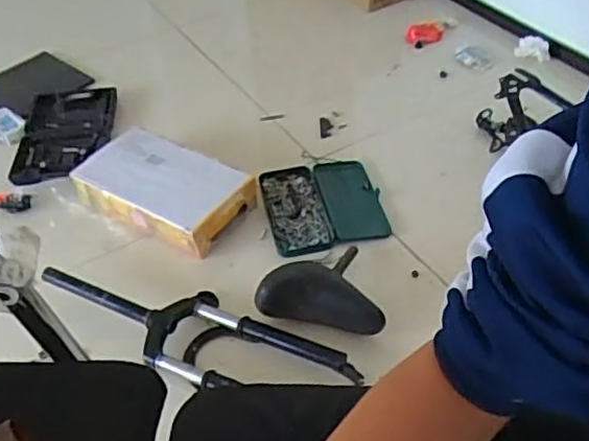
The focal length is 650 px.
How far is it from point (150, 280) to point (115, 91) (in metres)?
0.660

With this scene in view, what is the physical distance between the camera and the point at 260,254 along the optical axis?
135.7cm

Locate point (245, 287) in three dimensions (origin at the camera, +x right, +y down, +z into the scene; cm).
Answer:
(-9.5, 13.3, 129.9)

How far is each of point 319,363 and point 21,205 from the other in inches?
28.88

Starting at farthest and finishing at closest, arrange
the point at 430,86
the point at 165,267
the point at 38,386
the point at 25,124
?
1. the point at 430,86
2. the point at 25,124
3. the point at 165,267
4. the point at 38,386

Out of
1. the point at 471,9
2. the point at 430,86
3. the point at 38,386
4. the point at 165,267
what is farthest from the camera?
the point at 471,9

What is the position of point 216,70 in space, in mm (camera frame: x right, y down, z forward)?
(-208, -402, 1757)

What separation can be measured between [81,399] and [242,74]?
131.8 centimetres

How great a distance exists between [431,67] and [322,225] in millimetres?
717

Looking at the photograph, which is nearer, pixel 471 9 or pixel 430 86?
pixel 430 86

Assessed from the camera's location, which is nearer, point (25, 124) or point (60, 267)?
point (60, 267)

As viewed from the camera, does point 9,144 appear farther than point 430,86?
No

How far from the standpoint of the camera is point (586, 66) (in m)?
1.812

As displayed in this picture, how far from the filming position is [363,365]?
3.685 ft

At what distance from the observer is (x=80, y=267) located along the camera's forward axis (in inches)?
52.42

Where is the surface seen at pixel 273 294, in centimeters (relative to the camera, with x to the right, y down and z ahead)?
(-3.6, 12.7, 113.4)

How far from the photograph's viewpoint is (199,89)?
178.0 centimetres

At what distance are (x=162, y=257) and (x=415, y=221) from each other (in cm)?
52.9

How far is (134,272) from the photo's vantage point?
4.262 feet

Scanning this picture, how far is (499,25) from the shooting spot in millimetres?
1865

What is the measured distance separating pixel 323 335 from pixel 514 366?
81.6cm

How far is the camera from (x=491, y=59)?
1815 millimetres

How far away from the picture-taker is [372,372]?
3.647 feet
